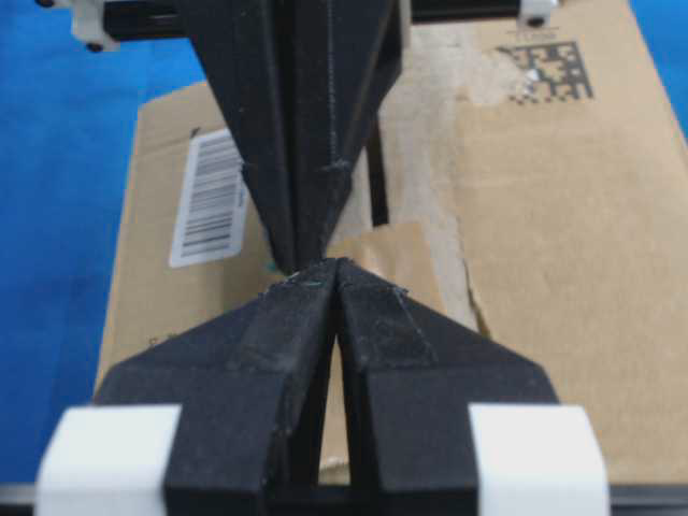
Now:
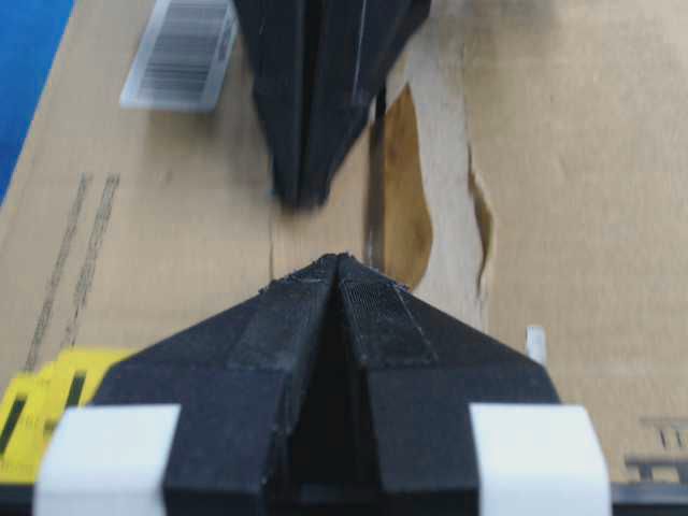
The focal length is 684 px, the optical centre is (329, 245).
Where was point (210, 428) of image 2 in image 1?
on the gripper
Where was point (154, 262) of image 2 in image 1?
hidden
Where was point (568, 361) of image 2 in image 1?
hidden
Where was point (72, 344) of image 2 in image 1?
hidden
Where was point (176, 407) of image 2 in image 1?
on the gripper
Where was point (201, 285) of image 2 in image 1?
hidden
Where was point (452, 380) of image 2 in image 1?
on the gripper
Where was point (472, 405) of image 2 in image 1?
on the gripper
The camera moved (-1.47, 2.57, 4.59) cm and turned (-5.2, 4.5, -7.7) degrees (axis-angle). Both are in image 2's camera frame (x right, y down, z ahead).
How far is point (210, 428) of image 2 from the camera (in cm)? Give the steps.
Same point in image 1: it moves with the camera, so can't triangulate
Estimated depth ≈ 6.5 cm
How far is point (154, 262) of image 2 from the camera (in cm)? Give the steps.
Same point in image 1: hidden, so can't triangulate
Estimated depth ≈ 15.5 cm
